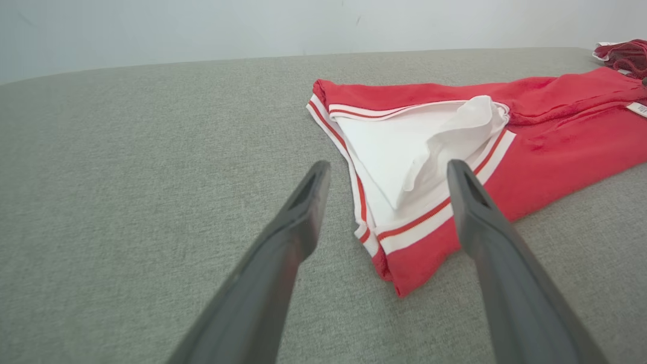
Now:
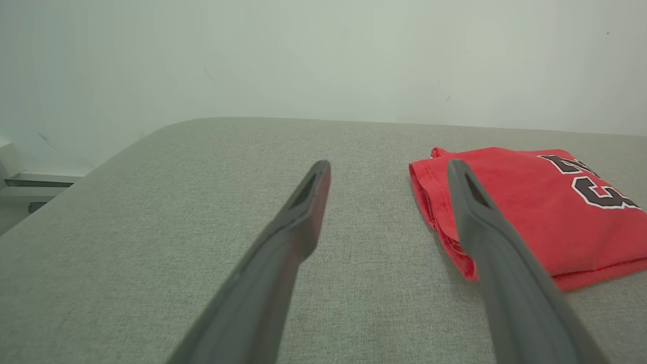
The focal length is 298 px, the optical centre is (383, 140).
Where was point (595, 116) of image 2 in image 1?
[514, 31]
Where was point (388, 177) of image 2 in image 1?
[256, 130]
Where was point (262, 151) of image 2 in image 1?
[77, 118]
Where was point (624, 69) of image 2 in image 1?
out of view
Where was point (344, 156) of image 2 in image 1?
[198, 109]
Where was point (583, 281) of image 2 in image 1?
hidden
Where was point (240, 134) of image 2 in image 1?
[54, 98]
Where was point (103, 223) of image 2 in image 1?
out of view
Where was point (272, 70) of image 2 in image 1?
[118, 4]
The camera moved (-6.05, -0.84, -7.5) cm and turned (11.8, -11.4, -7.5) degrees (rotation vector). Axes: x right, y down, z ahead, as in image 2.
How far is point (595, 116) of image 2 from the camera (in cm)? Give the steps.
Match in image 1: (514, 31)
Lens distortion: small
Corrected for the turn = (514, 31) rotated by (-11.8, 11.4, 7.5) degrees = (594, 111)
Disparity in y = 111 - 116 = -5 px, too small to triangulate
Estimated depth ~ 75.3 cm
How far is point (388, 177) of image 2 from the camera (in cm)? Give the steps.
Match in image 1: (256, 130)
Lens distortion: small
Corrected for the turn = (256, 130) rotated by (-11.8, 11.4, 7.5) degrees = (319, 179)
Disparity in x = 319 - 388 = -69 px
Pixels from centre = 319 - 383 = -64 px
Depth = (focal length * move right - pixels from centre * move ahead) / disparity = (298 * (-6.05) - (-64) * (-7.5)) / (-69) = (-1802.9 - 480) / (-69) = -2282.9 / (-69) = 33.1 cm
